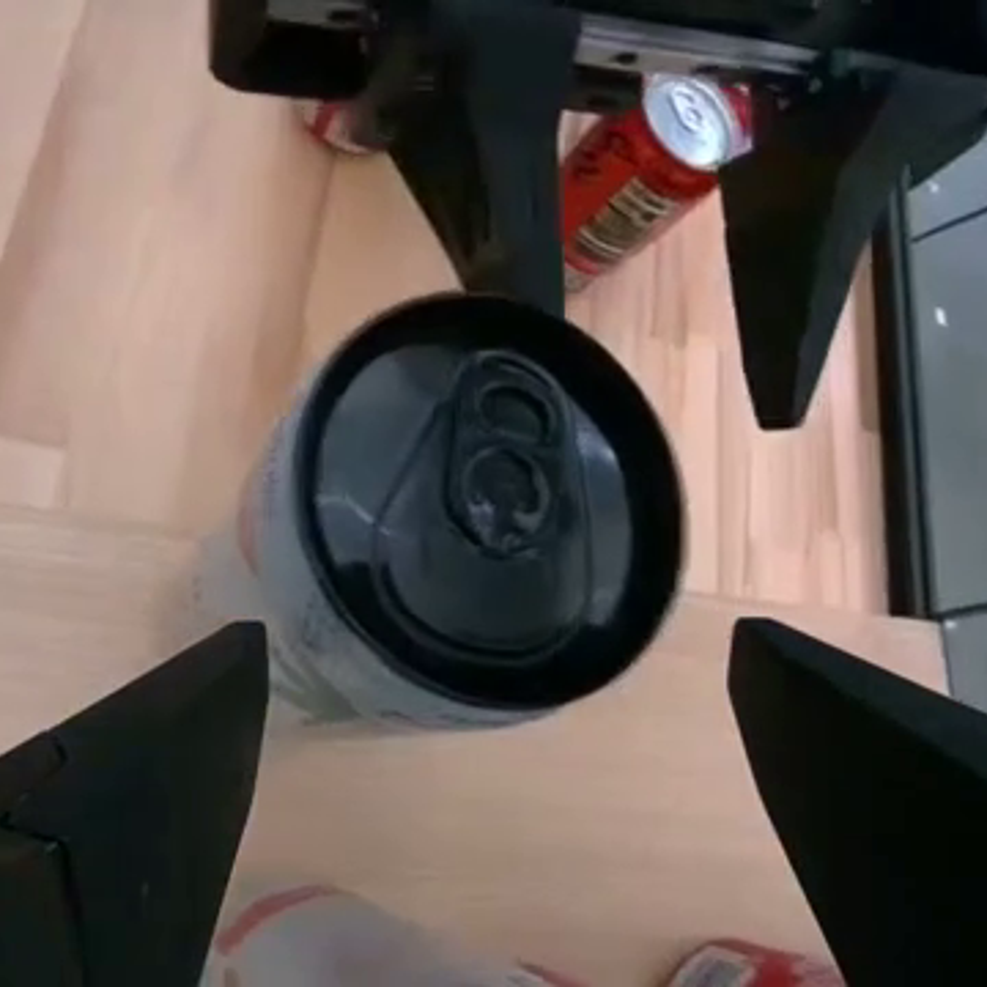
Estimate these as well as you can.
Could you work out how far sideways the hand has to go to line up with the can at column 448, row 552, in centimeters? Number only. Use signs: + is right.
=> -0.7
